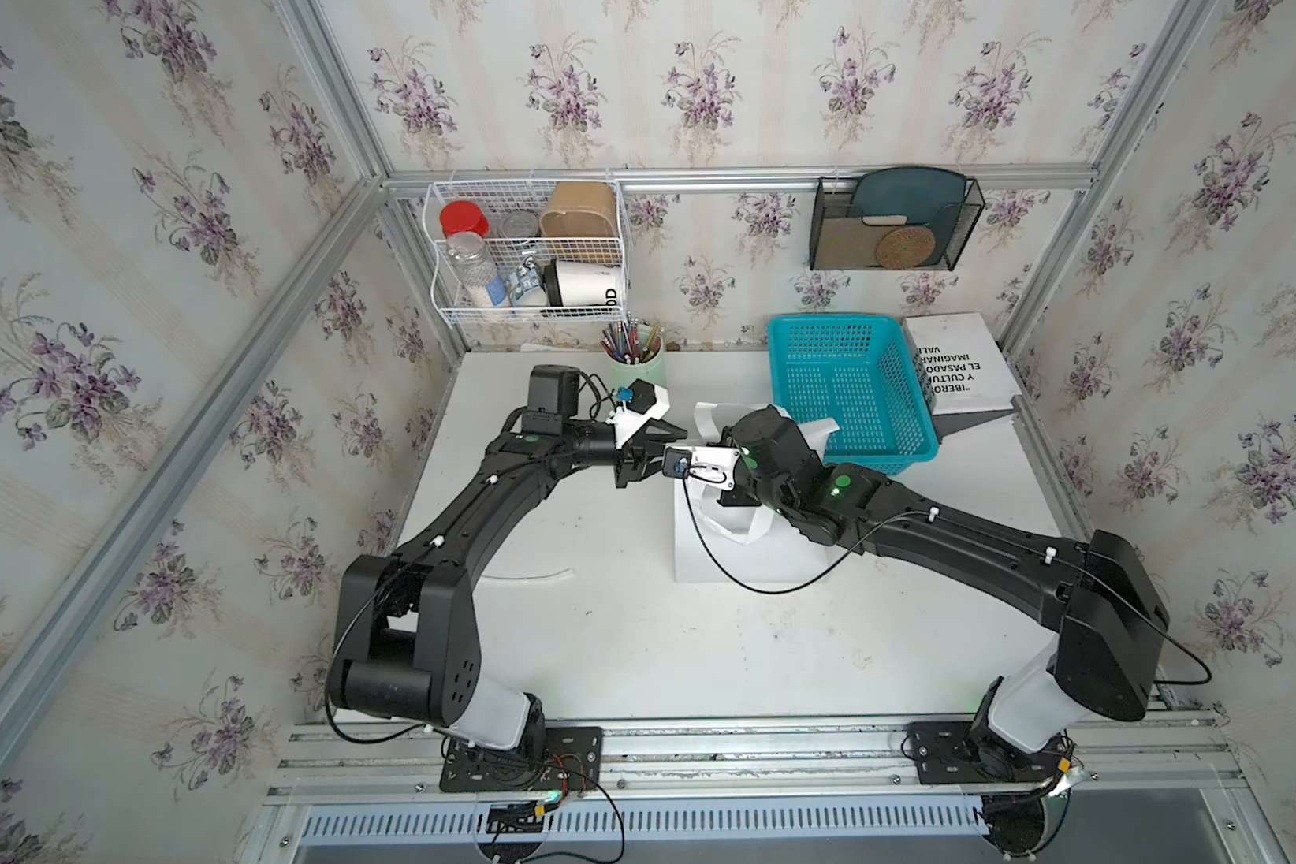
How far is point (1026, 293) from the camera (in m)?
1.167
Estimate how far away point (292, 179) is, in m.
0.788
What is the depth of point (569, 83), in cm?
88.0
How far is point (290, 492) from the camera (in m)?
0.784
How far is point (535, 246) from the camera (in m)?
0.948
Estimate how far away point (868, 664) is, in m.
0.827
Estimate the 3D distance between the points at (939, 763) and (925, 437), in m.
0.469
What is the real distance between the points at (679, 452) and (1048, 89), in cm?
80.4
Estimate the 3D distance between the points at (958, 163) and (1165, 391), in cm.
48.0
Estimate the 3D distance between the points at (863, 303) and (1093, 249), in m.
0.410
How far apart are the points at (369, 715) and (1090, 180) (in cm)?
120.6
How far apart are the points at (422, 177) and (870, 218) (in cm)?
74.6
